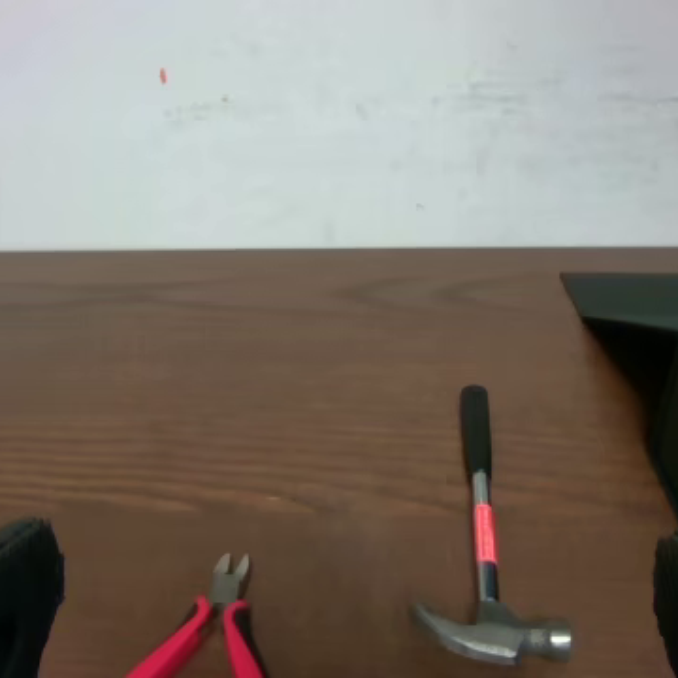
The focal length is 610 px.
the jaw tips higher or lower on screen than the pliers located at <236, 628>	Higher.
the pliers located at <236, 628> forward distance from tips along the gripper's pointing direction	102 mm.
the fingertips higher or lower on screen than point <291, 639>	Higher.
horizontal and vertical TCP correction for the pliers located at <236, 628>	50 mm to the left; 144 mm down.
